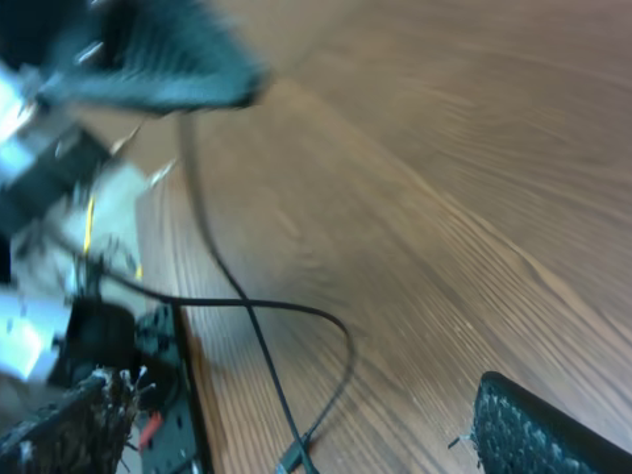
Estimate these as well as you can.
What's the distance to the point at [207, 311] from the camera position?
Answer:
About 575mm
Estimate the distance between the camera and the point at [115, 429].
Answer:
About 82mm
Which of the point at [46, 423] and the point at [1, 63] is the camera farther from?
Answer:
The point at [1, 63]
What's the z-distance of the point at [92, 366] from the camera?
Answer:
About 383mm
